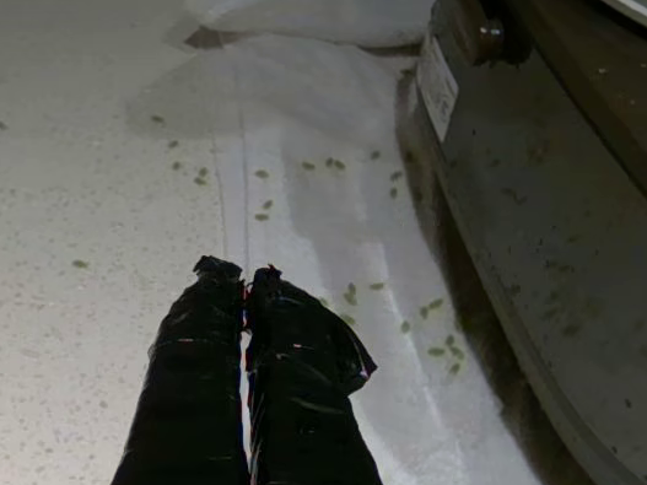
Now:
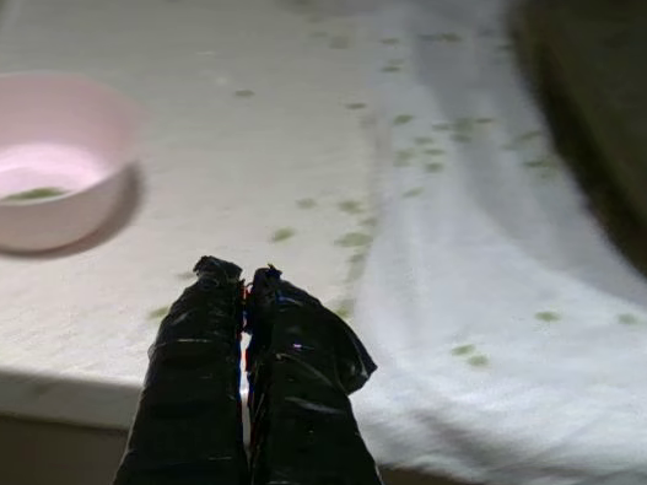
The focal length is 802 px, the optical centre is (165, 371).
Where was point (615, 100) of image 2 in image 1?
[530, 307]
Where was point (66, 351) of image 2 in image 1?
out of view
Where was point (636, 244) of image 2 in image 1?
[568, 470]
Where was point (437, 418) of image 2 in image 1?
out of view
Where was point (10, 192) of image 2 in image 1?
out of view
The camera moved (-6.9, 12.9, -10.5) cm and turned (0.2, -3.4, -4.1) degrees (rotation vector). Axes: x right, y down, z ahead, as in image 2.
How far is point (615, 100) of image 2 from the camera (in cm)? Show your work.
Match in image 1: (530, 307)
Lens distortion: small
Corrected for the turn = (530, 307) rotated by (-0.2, 3.4, 4.1) degrees = (593, 337)
Parallax in y = 337 - 100 = 237 px
Pixels from centre = 337 - 371 = -34 px
Depth = (focal length · move down - pixels from centre · move ahead) / parallax = (802 · 12.9 - (-34) · (-10.5)) / 237 = (10345.8 - 357) / 237 = 9988.8 / 237 = 42.1 cm
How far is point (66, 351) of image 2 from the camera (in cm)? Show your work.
Match in image 1: out of view, so can't triangulate
Depth ≈ 39.6 cm
